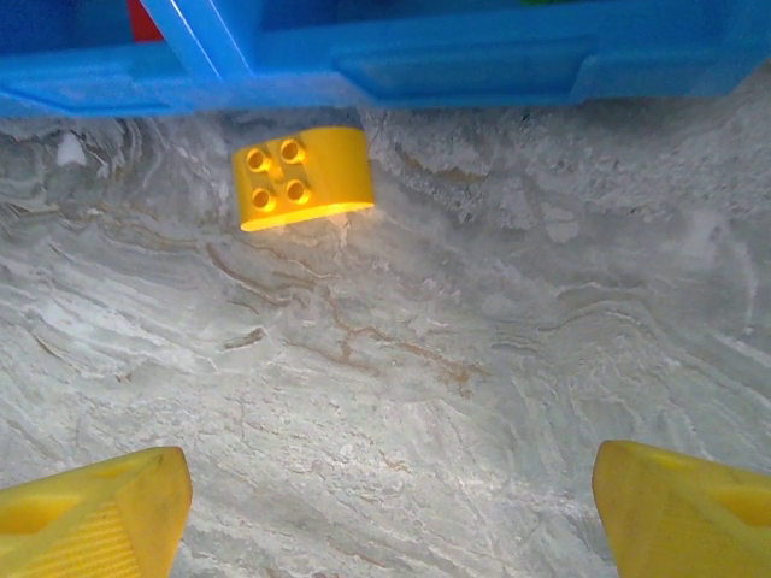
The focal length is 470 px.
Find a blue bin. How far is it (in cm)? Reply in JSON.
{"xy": [229, 53], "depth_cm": 14.5}
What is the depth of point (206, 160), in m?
0.226
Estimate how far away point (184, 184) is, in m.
0.231
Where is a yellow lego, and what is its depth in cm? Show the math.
Pixel: (306, 175)
Edges: (236, 189), (368, 162)
Size in pixels = √((368 - 236)² + (189 - 162)²) = 135 px
Real size ≈ 5.8 cm
Depth = focal length × real size / size in pixels = 470 × 5.8 / 135 = 20.2 cm
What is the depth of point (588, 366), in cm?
17.4
